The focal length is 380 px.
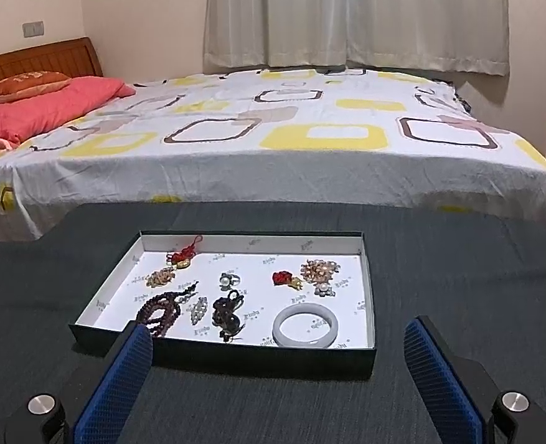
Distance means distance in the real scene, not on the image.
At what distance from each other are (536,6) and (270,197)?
6.534 feet

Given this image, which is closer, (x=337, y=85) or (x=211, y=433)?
(x=211, y=433)

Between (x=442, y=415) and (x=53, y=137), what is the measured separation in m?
1.355

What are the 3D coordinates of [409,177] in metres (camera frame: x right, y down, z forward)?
(0.249, -0.081, 0.661)

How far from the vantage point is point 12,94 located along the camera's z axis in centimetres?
124.2

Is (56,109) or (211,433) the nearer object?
(211,433)

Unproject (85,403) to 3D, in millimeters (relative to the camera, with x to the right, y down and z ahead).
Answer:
(-44, 42, 74)

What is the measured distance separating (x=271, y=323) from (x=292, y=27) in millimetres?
1799

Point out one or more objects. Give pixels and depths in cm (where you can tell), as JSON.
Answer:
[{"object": "red knot charm", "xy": [188, 251], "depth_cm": 53.1}, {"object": "white floor", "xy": [324, 290], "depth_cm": 44.5}, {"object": "red brooch", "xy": [283, 279], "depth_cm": 46.8}, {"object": "pale jade bangle", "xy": [308, 325]}, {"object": "bed", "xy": [243, 145], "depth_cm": 77.7}]

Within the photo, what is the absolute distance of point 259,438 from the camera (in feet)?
0.934

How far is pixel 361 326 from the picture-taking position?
392 mm

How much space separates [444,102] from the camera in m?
1.306

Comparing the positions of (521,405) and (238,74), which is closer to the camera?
(521,405)

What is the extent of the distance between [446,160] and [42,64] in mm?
2097

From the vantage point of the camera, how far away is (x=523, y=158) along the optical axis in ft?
2.122

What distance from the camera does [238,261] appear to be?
1.701 ft

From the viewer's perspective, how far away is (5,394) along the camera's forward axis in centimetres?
31.3

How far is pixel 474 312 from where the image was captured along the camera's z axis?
390mm
